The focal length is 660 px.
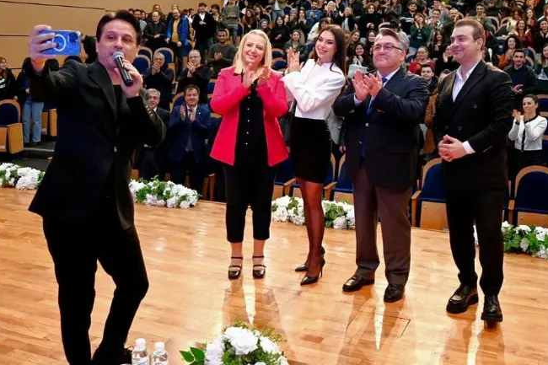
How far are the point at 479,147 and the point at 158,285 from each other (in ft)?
5.90

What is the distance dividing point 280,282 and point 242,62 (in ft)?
3.90

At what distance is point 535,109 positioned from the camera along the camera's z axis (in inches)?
200

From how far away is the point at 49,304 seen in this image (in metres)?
3.28

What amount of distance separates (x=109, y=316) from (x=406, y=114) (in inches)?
61.0

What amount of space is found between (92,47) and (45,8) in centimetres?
903

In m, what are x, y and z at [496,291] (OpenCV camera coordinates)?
(1.02, 0.50, 3.04)

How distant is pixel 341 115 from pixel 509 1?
8.90m

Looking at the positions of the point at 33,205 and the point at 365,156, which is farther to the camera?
the point at 365,156

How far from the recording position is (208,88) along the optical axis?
25.5ft

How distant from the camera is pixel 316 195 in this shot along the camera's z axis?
3404 millimetres

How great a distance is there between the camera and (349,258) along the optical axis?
4.00 metres

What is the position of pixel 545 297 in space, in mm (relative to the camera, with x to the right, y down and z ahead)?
(1390, 587, 3386)

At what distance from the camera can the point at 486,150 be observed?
2.88 meters

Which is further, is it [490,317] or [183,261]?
[183,261]

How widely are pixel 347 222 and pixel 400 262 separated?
1331 millimetres

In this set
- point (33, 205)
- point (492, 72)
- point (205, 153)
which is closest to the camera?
point (33, 205)

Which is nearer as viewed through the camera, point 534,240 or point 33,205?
point 33,205

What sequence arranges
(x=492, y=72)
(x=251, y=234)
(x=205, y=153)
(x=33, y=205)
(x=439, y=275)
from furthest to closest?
1. (x=205, y=153)
2. (x=251, y=234)
3. (x=439, y=275)
4. (x=492, y=72)
5. (x=33, y=205)

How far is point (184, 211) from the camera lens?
5083 mm

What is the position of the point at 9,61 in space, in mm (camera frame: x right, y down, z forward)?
(-3924, -1807, 9838)

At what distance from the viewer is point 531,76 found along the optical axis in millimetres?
6675

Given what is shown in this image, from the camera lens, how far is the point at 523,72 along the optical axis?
6617 millimetres
